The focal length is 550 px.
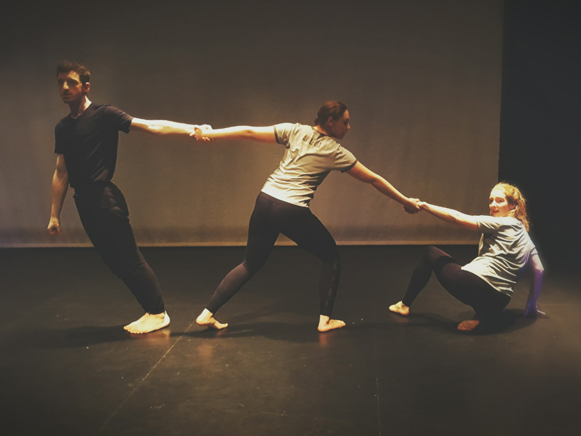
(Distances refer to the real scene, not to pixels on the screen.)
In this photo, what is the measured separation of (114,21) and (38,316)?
10.8ft

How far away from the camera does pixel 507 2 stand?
533cm

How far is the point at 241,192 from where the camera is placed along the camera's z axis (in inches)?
227

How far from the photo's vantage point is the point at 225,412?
221cm

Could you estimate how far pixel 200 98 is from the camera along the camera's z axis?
5643 millimetres

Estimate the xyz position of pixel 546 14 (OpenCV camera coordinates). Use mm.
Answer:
(2322, -1841, 4966)

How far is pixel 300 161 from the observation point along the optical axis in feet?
9.75

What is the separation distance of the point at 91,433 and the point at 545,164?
440 cm

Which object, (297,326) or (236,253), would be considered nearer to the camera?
(297,326)

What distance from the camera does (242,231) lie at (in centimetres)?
584

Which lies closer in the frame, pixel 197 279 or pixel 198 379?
pixel 198 379

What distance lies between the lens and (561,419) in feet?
6.92

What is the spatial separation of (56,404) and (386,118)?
13.9 feet

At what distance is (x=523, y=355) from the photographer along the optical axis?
2.74 m

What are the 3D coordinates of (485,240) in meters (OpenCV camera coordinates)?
(1.11, 0.13, 3.12)

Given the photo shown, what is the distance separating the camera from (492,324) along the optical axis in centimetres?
320

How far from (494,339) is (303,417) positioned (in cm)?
133

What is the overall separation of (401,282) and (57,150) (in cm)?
262

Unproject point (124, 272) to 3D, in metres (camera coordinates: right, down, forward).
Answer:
(-0.92, 0.30, 3.07)

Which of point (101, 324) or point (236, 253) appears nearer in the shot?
point (101, 324)

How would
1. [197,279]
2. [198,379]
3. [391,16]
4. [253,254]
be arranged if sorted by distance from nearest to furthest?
[198,379] < [253,254] < [197,279] < [391,16]

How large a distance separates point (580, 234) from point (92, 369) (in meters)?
4.27

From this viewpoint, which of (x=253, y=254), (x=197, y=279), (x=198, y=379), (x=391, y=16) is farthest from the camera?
(x=391, y=16)
